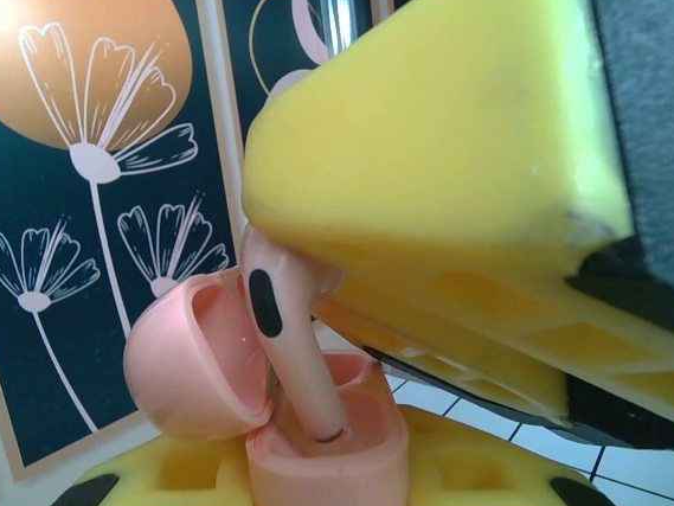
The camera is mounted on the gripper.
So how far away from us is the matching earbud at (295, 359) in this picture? 0.06 m.
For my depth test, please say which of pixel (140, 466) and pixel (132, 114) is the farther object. Pixel (132, 114).
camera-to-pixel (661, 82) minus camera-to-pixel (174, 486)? -0.03 m.
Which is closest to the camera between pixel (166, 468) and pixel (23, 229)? Pixel (166, 468).
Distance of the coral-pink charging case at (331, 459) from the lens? 0.06 m.
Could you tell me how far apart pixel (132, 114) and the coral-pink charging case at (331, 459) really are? 0.57 m.
